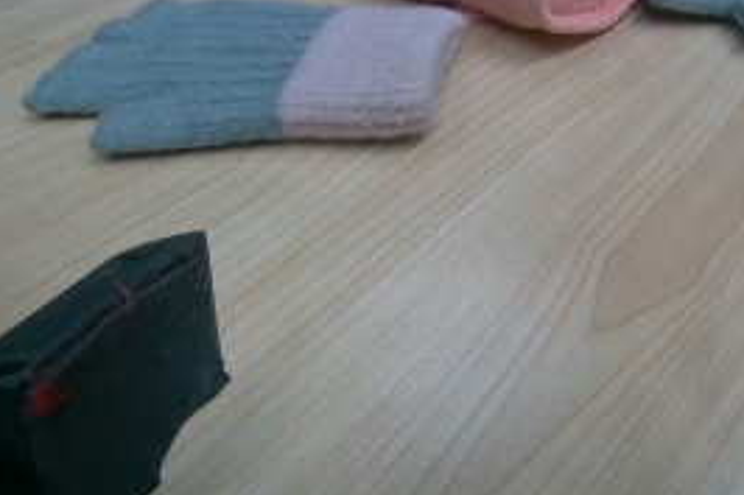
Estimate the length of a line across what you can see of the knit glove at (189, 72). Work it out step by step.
True size ~ 15.9 cm
Opposite edges: (36, 82), (449, 56)
Size in pixels = sqrt((449 - 36)**2 + (82 - 56)**2) = 414 px
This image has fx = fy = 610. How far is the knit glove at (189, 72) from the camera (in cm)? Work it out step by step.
Distance = focal length * true size / size in pixels = 610 * 15.9 / 414 = 23.4 cm
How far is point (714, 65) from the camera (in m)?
0.24
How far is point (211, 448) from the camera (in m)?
0.13
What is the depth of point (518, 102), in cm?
22.4
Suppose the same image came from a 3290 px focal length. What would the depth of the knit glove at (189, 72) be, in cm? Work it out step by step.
Distance = focal length * true size / size in pixels = 3290 * 15.9 / 414 = 126.4 cm
